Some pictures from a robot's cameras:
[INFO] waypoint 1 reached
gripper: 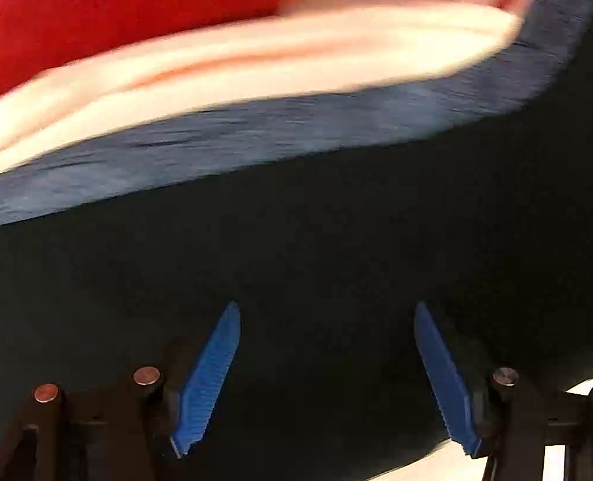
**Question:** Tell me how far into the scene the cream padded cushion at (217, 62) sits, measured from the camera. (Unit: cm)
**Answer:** 18.1

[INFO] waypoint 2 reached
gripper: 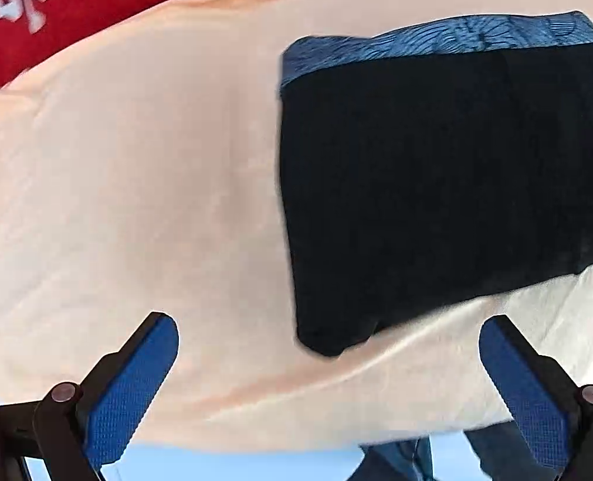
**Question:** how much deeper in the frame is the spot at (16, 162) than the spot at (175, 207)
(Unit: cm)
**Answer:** 5.2

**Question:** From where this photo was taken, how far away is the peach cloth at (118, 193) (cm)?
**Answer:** 32.9

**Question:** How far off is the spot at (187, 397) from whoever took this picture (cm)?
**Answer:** 29.6

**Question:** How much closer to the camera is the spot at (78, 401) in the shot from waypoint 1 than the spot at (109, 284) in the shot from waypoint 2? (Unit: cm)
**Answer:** 24.3

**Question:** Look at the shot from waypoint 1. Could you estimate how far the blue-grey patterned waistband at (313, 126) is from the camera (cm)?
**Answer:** 17.5

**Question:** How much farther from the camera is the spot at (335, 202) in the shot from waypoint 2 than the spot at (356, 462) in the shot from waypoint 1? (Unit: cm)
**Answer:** 7.1

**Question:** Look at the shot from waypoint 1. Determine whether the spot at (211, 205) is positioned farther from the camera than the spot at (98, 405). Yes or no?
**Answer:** Yes

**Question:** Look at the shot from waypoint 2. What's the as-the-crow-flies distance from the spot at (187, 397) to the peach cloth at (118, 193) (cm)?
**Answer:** 20.6

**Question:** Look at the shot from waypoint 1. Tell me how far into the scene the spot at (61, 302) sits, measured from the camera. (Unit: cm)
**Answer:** 15.8

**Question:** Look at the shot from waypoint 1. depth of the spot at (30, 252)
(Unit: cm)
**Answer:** 16.7

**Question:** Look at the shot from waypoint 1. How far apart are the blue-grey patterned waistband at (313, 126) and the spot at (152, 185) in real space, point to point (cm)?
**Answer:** 8.9

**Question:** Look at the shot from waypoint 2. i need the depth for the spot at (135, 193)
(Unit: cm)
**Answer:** 32.6

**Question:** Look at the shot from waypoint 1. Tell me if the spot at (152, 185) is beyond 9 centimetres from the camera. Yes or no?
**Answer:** Yes

